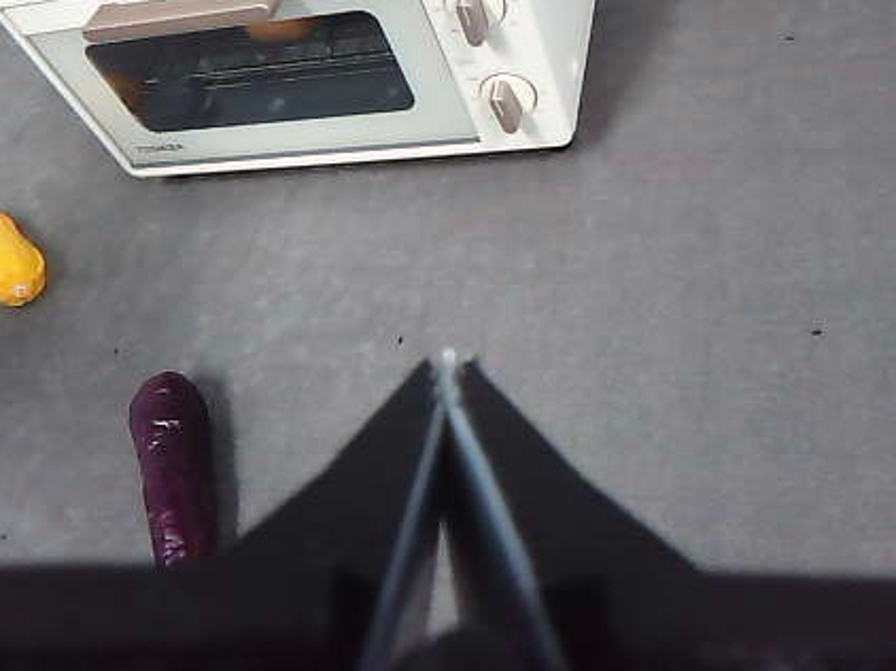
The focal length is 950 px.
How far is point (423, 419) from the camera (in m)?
0.11
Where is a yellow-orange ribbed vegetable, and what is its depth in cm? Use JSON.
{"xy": [1, 257], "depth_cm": 71.8}
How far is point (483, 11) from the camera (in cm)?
55.3
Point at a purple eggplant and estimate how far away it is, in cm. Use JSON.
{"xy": [170, 421], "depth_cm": 57.2}
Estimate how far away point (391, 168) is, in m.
0.71
